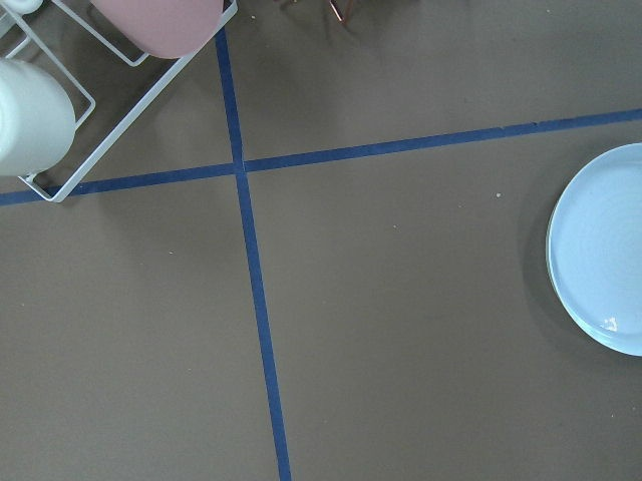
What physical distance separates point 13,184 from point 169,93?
149mm

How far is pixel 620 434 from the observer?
0.425 m

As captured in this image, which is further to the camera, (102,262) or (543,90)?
(543,90)

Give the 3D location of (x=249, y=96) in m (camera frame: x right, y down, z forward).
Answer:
(-0.062, -0.126, 0.399)

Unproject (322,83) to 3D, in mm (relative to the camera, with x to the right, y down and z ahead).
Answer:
(1, -138, 404)

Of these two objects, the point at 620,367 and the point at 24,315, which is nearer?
the point at 24,315

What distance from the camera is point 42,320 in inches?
15.21

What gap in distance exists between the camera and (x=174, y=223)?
0.394m

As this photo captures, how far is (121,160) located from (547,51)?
1.267 feet

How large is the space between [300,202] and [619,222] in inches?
11.39

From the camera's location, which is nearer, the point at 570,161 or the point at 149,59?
the point at 149,59

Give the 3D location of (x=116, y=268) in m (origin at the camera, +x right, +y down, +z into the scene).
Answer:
(-0.171, 0.021, 0.391)

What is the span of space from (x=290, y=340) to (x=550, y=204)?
0.859ft

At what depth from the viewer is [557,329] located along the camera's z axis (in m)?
0.421

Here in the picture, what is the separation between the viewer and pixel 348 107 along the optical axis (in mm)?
406

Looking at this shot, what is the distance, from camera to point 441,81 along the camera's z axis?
0.412 meters

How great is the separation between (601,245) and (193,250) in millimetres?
363

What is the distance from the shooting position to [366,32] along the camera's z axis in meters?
0.407

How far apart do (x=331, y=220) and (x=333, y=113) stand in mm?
93

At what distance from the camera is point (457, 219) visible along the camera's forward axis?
0.414 meters

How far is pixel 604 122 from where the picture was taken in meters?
0.424
